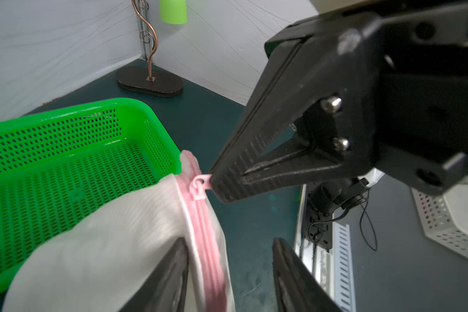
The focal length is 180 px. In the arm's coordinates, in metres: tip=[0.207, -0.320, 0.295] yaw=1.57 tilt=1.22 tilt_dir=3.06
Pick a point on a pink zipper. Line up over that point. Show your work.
Pink zipper: pixel (205, 233)
Where the gripper would land: (194, 298)
Error right in the picture ≈ -0.016 m (measured parallel to the ground, though from here the point appears right of the landing spot)
Error up in the picture ≈ 0.002 m
Picture right, in the arm's axes = (cos(yaw), sin(yaw)) = (cos(1.57), sin(1.57)) = (0.001, 1.000)
Picture up, in the arm's axes = (-sin(yaw), cos(yaw)) = (-1.000, 0.001)
Move = error right * picture right + error up * picture up = -0.016 * (0.001, 1.000) + 0.002 * (-1.000, 0.001) = (-0.002, -0.016) m
Goal = tip + move = (0.207, -0.320) + (-0.002, -0.016) = (0.205, -0.336) m
Distance to move = sqrt((-0.002)^2 + (-0.016)^2) = 0.016 m
Already lined up (within 0.02 m)? 0.016 < 0.02, so yes
